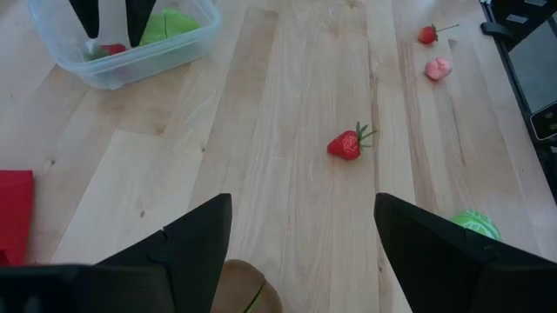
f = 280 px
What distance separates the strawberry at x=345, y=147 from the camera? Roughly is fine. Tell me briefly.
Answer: Around 30 centimeters.
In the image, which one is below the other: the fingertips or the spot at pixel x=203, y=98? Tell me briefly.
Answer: In the image, the fingertips are below the spot at pixel x=203, y=98.
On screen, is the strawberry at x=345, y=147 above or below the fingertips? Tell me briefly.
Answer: In the image, the strawberry at x=345, y=147 is above the fingertips.
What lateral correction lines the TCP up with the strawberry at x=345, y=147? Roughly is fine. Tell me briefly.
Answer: Maybe 6 centimeters right.
